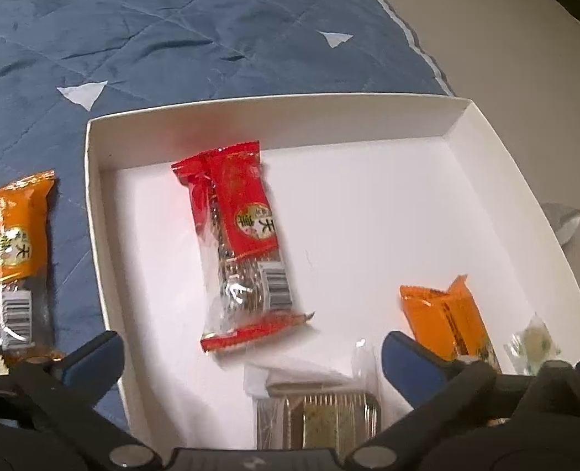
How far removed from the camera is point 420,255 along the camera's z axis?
0.977ft

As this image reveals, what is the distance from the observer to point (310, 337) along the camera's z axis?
0.243 meters

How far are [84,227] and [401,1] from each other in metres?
0.562

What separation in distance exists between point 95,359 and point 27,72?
0.958 feet

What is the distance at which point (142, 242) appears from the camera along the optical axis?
241mm

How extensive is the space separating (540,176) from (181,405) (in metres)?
0.459

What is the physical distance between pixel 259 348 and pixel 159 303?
63 millimetres

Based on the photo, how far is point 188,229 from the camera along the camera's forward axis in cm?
25.4

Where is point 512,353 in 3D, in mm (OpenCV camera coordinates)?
(173, 89, 275)

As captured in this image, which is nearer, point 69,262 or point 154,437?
point 154,437

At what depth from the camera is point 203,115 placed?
0.825 ft

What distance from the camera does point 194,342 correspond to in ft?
0.730

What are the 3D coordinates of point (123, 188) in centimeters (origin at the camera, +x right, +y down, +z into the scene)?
(-10.9, -3.1, 25.4)

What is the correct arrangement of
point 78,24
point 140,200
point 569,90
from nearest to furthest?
1. point 140,200
2. point 78,24
3. point 569,90

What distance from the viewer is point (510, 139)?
446mm

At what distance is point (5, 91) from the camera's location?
26.2 cm

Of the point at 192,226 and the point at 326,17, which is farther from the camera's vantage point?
the point at 326,17

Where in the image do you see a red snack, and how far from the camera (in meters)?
(243, 217), 0.234 meters
